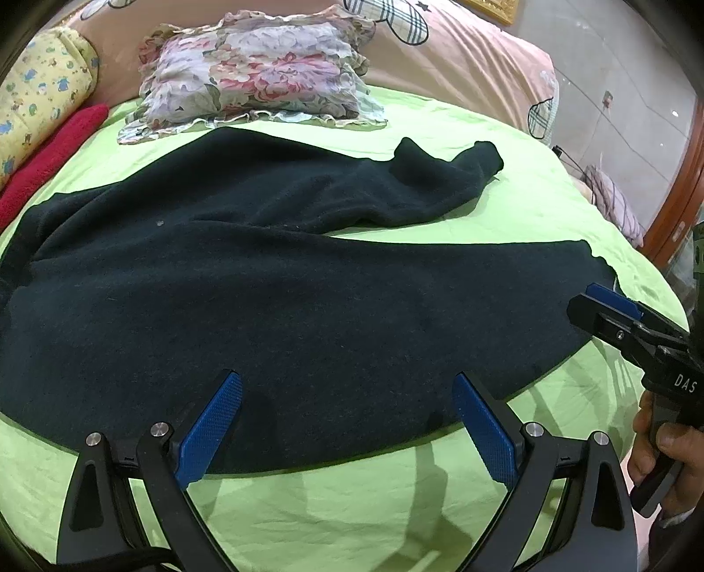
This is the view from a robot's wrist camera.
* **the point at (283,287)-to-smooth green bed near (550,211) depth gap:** 12.9 centimeters
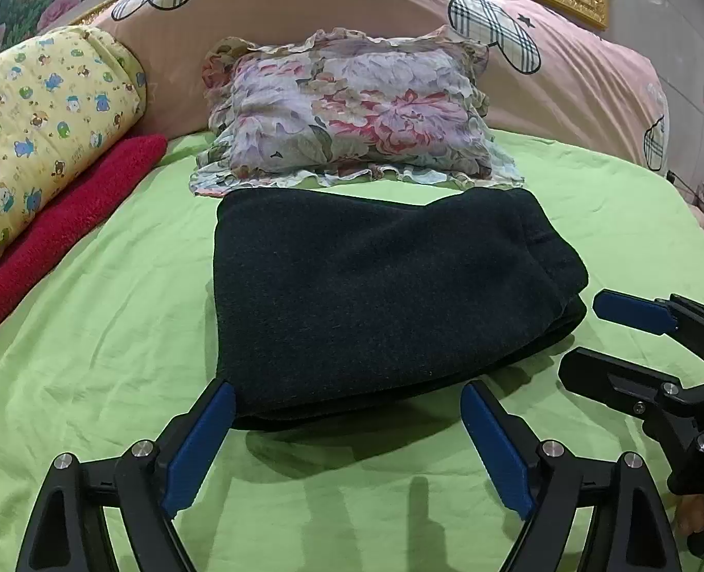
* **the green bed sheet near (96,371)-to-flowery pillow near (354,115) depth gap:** 21.7 centimeters
